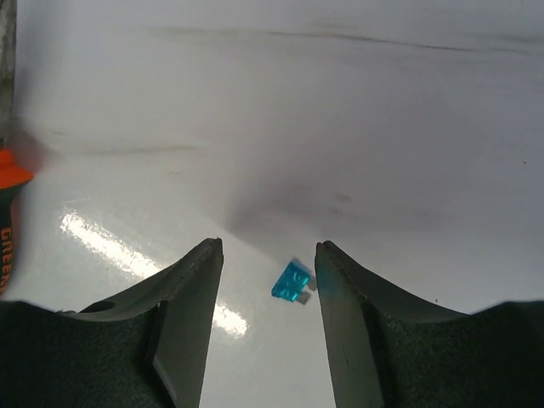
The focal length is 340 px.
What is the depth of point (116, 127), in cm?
15.5
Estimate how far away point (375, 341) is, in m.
0.066
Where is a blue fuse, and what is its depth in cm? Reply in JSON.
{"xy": [295, 276], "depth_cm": 17.1}
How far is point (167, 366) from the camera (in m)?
0.073
